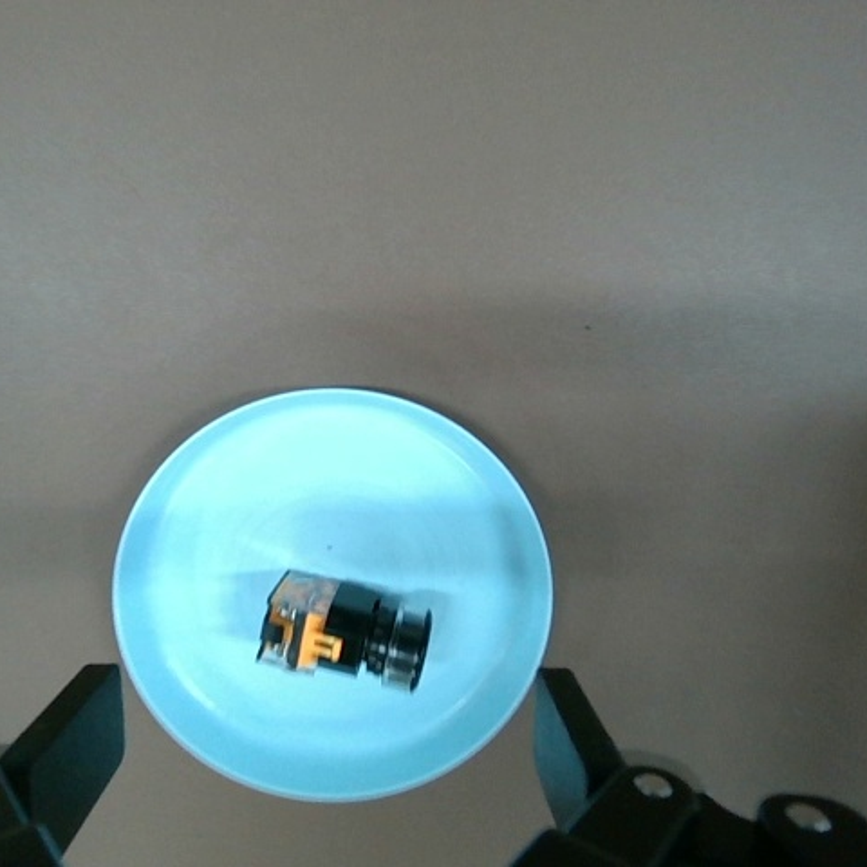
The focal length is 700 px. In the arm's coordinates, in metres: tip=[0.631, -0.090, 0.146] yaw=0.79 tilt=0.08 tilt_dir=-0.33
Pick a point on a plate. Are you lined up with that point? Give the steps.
Plate: at (329, 477)
Where the gripper would land: (337, 532)
Offset right in the picture ≈ -0.003 m
Offset up in the picture ≈ 0.024 m
Picture right, in the arm's axes = (cos(yaw), sin(yaw)) = (cos(0.79), sin(0.79)) = (0.704, 0.710)
Picture up, in the arm's axes = (-sin(yaw), cos(yaw)) = (-0.710, 0.704)
Move = offset right × picture right + offset up × picture up = -0.003 × (0.704, 0.710) + 0.024 × (-0.710, 0.704) = (-0.019, 0.015) m
New position = tip + move = (0.631, -0.090) + (-0.019, 0.015) = (0.612, -0.075) m
Distance to move = √((-0.019)² + 0.015²) = 0.024 m
Lined up (within 0.02 m)? 0.024 ≥ 0.02, so no
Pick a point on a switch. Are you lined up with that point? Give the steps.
Switch: at (344, 636)
Where the gripper would land: (337, 532)
Offset right in the picture ≈ 0.002 m
Offset up in the picture ≈ -0.033 m
Picture right, in the arm's axes = (cos(yaw), sin(yaw)) = (cos(0.79), sin(0.79)) = (0.704, 0.710)
Picture up, in the arm's axes = (-sin(yaw), cos(yaw)) = (-0.710, 0.704)
Move = offset right × picture right + offset up × picture up = 0.002 × (0.704, 0.710) + (-0.033) × (-0.710, 0.704) = (0.025, -0.022) m
New position = tip + move = (0.631, -0.090) + (0.025, -0.022) = (0.656, -0.112) m
Distance to move = √(0.025² + (-0.022)²) = 0.033 m
Lined up (within 0.02 m)? 0.033 ≥ 0.02, so no
